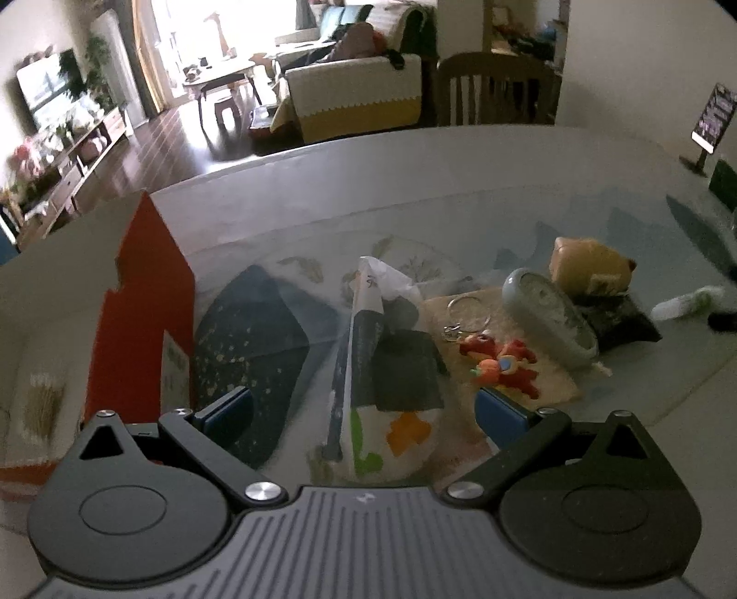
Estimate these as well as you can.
The depth of pixel (597, 287) is 0.7 ft.
By my estimate, pixel (125, 180) is 7.3 ft from the camera.
The estimated distance from pixel (289, 56) to pixel (304, 366) is 8.1 ft.
The distance from the camera to pixel (456, 36) is 4.7 ft.
Along the viewing axis, pixel (289, 56) lies beyond pixel (304, 366) by 5.4 ft.
Between pixel (258, 146) and pixel (70, 355), the lens is nearest to pixel (70, 355).
The 3D distance between pixel (258, 146) and pixel (456, 36) comes to 5.0 ft.
